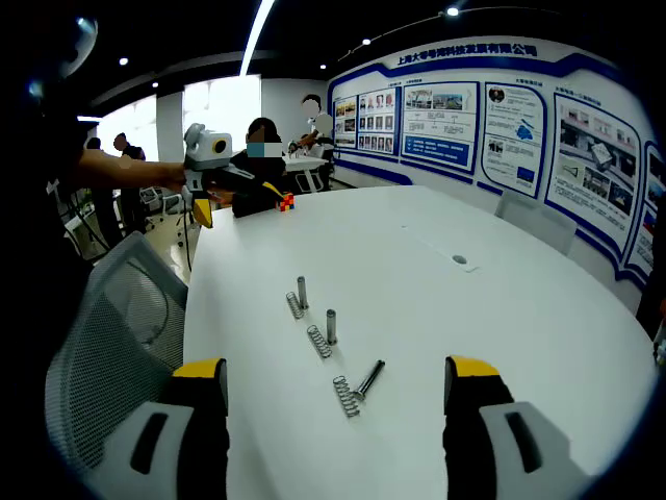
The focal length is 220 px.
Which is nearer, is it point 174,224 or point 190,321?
point 190,321

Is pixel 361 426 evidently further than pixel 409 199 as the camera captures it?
No

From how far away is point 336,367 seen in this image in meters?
0.253

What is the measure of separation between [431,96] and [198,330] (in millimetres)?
2929

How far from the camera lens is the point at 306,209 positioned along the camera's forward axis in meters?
0.763

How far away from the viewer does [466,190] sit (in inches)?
78.35

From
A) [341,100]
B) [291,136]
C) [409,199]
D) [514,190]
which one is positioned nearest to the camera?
[409,199]

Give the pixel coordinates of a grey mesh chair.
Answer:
[108, 344]

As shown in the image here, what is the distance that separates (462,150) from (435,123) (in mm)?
500

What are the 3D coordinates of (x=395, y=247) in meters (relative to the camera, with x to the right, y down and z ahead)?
(0.146, -0.025, 0.529)

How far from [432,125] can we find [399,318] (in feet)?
8.658

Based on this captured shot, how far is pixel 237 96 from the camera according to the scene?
325.4 cm

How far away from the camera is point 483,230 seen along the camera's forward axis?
65.9cm

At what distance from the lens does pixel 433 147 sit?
7.237 feet

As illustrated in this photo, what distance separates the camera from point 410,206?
2.710ft

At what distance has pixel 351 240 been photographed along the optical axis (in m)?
0.556

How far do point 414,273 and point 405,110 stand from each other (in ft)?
9.428

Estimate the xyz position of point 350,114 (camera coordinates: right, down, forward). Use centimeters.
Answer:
(25.1, -268.8, 348.3)
